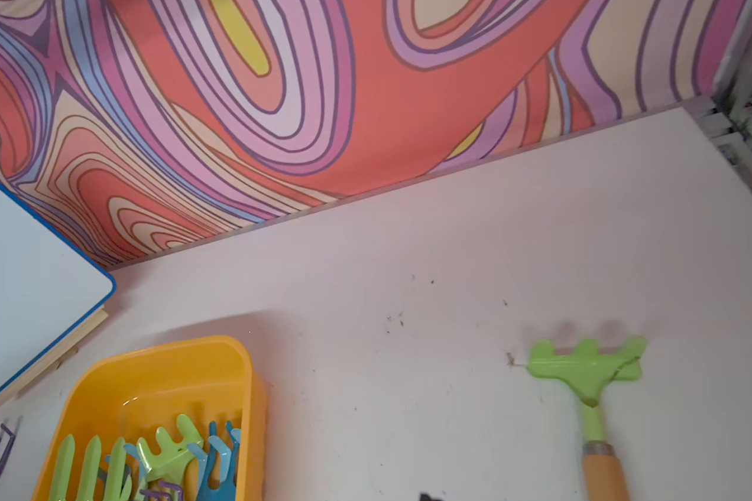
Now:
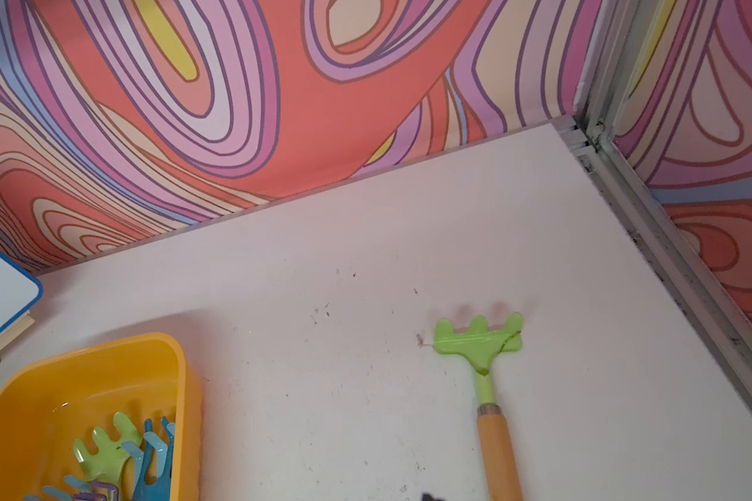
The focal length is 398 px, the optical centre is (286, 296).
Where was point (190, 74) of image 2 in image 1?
[262, 69]
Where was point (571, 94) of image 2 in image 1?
[711, 70]
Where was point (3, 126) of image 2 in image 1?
[83, 128]
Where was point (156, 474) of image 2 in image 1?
[220, 479]
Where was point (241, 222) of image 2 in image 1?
[309, 221]
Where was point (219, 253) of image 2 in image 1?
[286, 253]
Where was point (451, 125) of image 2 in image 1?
[551, 113]
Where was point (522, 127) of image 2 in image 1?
[642, 112]
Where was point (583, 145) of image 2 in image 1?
[726, 131]
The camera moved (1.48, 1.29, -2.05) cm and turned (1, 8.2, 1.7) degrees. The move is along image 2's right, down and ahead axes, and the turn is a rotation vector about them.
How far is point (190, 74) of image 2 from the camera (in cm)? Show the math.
In image 1: (262, 69)
Lens distortion: small, but non-square pixels can throw off triangulation
Estimated depth ≈ 47.1 cm
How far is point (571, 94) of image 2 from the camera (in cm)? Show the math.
In image 1: (711, 70)
Lens distortion: small, but non-square pixels can throw off triangulation
Estimated depth ≈ 49.3 cm
